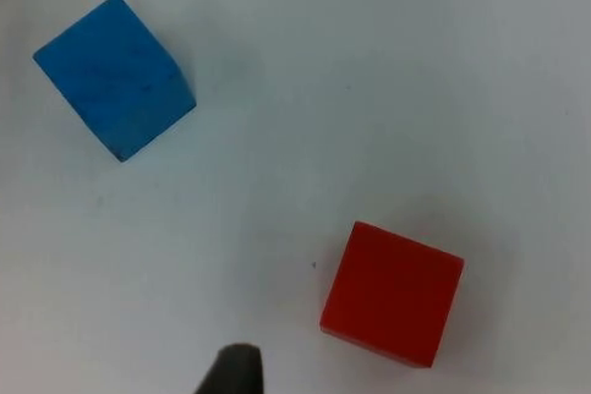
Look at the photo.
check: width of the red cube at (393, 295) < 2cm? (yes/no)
No.
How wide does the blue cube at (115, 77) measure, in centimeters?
Approximately 7cm.
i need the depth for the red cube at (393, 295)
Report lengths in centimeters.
Approximately 31cm.
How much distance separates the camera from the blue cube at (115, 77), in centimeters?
Approximately 34cm.
